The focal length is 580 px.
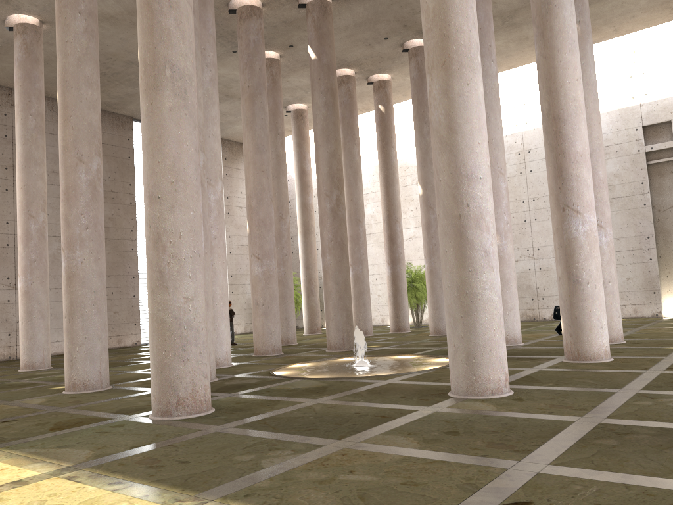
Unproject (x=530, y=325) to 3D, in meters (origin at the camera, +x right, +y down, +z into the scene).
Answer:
(7.51, 2.81, 22.54)

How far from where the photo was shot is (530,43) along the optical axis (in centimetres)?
2178

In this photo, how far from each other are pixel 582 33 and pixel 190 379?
12444 millimetres

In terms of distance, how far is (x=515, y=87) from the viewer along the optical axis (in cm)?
2565

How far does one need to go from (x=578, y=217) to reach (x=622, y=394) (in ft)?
14.1

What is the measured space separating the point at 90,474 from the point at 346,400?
3851mm

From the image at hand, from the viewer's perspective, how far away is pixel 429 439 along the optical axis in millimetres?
5718

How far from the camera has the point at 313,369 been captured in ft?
40.8

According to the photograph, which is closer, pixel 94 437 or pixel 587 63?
pixel 94 437

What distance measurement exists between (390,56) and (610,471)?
1988 centimetres

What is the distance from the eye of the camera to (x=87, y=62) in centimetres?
1164

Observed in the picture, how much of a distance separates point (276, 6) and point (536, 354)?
12.7 meters

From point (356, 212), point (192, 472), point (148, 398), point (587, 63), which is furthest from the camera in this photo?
point (356, 212)

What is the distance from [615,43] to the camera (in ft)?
76.7

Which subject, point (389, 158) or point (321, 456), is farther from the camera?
point (389, 158)

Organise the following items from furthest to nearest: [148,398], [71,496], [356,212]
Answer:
[356,212] → [148,398] → [71,496]

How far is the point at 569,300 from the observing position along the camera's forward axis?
10.8 metres

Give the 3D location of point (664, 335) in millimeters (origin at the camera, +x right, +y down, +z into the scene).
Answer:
(8320, 2111, 14800)

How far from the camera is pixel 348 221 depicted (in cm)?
2270

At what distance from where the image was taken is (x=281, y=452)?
5.61 metres

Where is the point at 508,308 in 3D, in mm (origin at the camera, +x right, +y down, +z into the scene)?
(4381, 1432, 14856)

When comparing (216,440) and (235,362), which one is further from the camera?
(235,362)

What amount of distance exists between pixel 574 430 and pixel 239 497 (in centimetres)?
335
